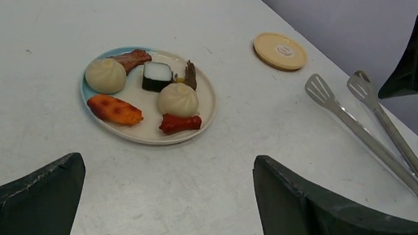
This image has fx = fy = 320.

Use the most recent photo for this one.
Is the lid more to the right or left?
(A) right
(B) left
A
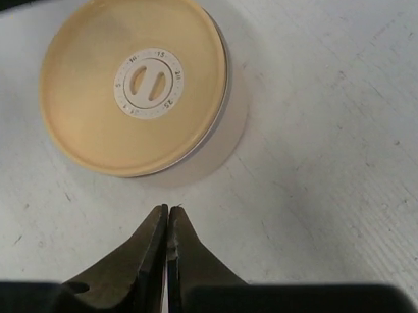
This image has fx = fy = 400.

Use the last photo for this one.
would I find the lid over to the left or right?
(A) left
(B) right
A
